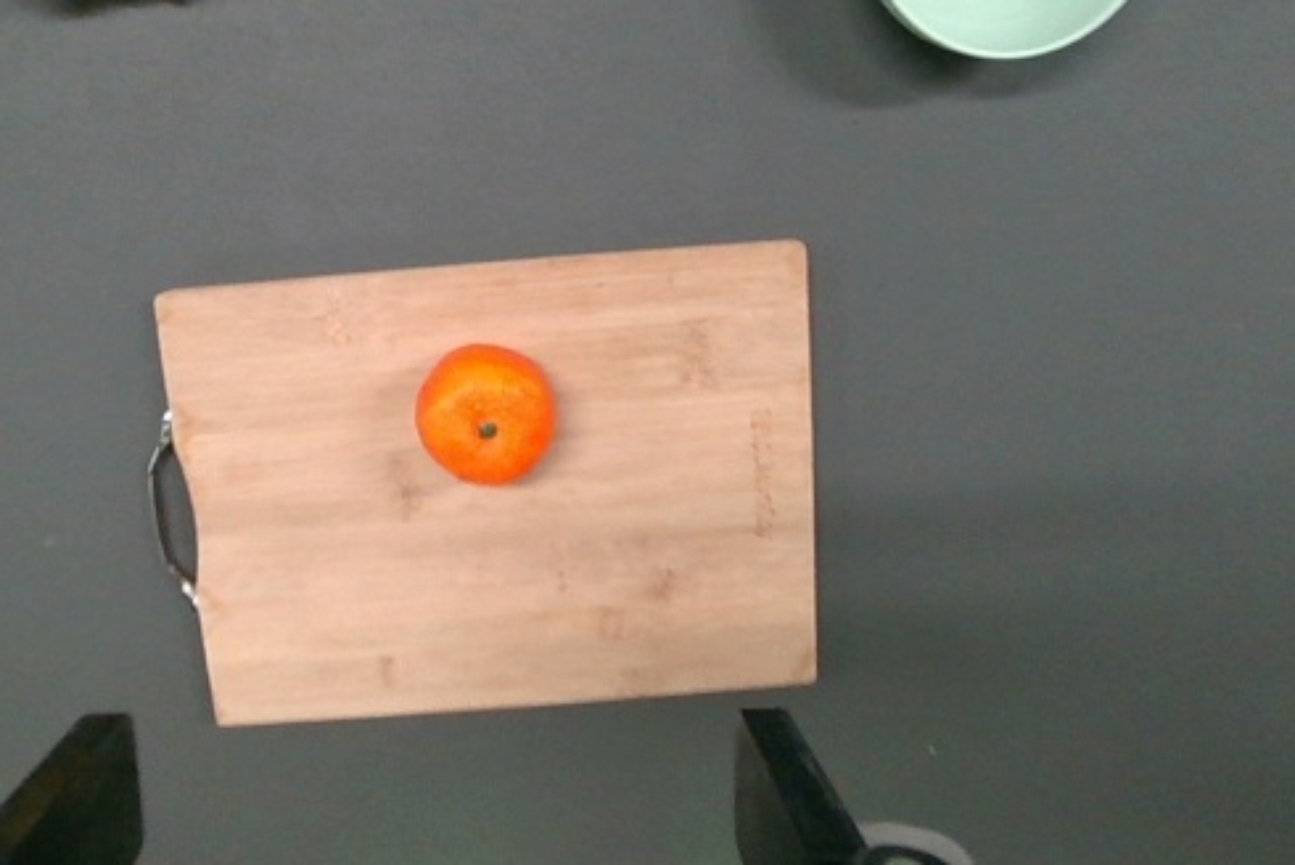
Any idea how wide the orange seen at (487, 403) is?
6.4 centimetres
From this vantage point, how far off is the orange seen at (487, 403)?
47.3 centimetres
